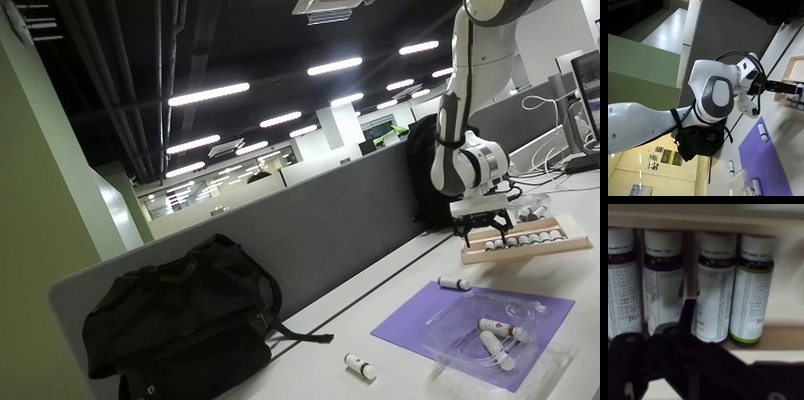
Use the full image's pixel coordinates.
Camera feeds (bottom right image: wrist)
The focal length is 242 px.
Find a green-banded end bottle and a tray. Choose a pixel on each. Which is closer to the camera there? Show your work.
Green-banded end bottle: pixel (751, 304), depth ≈ 15.6 cm
Tray: pixel (702, 221), depth ≈ 13.0 cm
Compare the depths: 13.0 < 15.6
Closer: tray
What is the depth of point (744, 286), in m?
0.152
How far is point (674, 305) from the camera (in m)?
0.156
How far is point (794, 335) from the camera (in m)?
0.192
